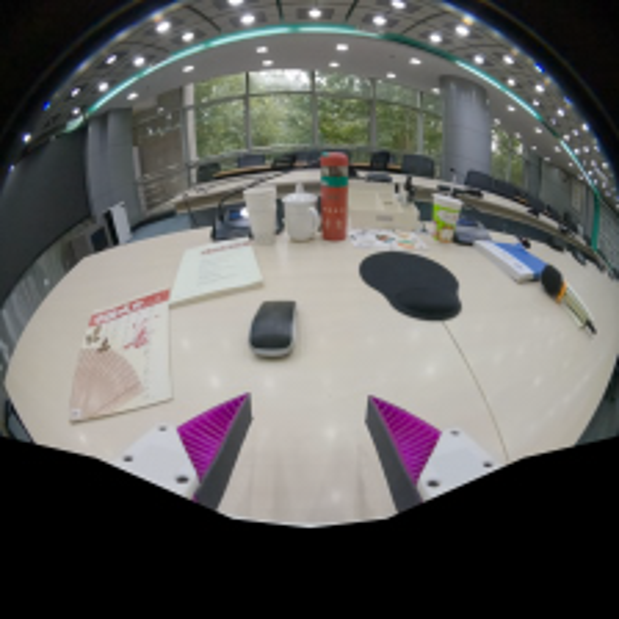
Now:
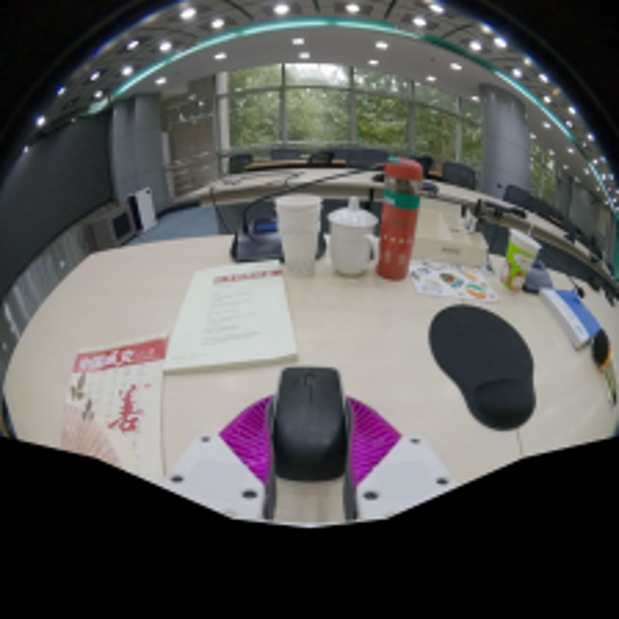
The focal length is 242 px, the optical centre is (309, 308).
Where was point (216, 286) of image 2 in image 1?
[203, 255]
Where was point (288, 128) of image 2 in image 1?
[253, 134]
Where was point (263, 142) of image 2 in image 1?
[229, 150]
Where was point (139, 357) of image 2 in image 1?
[148, 303]
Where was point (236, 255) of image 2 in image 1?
[215, 237]
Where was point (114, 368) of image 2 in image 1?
[127, 314]
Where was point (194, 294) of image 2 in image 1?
[187, 262]
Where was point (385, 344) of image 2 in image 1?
[325, 274]
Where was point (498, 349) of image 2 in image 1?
[420, 274]
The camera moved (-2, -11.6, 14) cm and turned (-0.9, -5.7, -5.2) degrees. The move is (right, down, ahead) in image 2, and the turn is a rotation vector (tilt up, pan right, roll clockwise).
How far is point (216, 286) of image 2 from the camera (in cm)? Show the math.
Match in image 1: (203, 255)
Lens distortion: too large to triangulate
Estimated depth ~ 42.0 cm
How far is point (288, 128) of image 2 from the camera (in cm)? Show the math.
Match in image 1: (253, 134)
Lens distortion: too large to triangulate
Estimated depth ~ 392.3 cm
